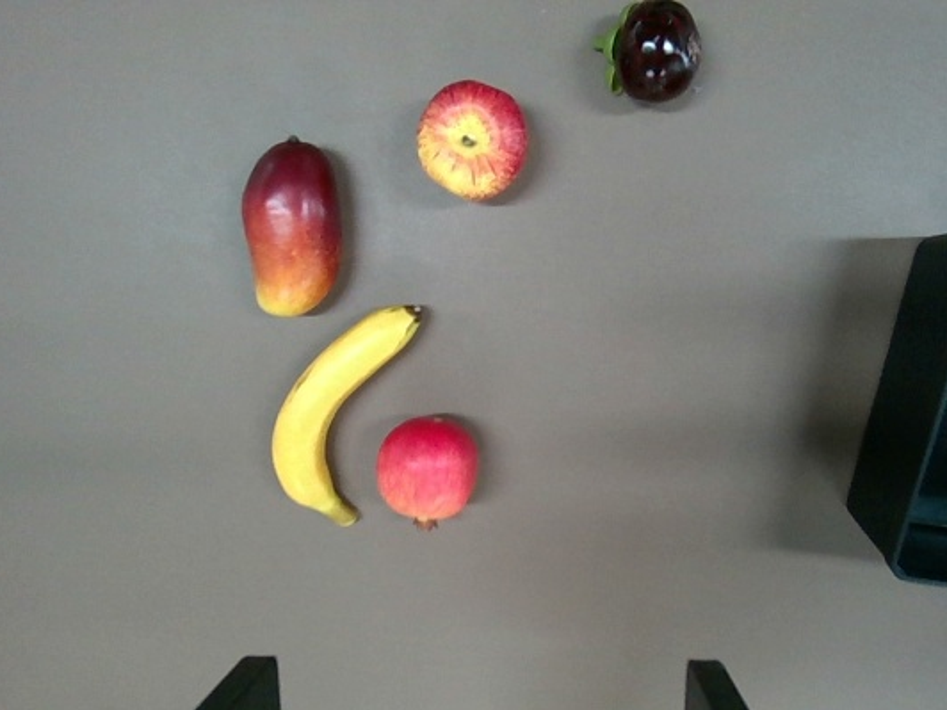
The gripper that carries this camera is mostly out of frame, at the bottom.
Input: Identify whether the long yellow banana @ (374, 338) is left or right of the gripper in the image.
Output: Left!
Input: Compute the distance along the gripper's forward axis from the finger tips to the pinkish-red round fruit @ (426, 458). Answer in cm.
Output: The pinkish-red round fruit @ (426, 458) is 33.9 centimetres ahead.
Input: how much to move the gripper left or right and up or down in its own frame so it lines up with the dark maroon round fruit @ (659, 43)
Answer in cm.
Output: The sideways and vertical offset from the gripper's axis to the dark maroon round fruit @ (659, 43) is 9.5 centimetres right and 28.6 centimetres up.
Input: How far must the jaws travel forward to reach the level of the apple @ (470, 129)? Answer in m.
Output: 0.300 metres in the pointing direction.
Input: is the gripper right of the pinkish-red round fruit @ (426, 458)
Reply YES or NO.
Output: YES.
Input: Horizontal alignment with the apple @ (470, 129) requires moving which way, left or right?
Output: Going by the photo, left.
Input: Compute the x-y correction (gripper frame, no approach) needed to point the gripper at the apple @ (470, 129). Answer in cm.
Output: In the end effector's frame, pointing the fingers straight at the apple @ (470, 129) calls for a shift of 2.5 centimetres left and 23.4 centimetres up.
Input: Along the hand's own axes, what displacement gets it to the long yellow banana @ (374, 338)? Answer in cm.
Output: Using the gripper's own axes, the move from the fingertips to the long yellow banana @ (374, 338) is 10.2 centimetres left, 10.2 centimetres up and 35.6 centimetres forward.
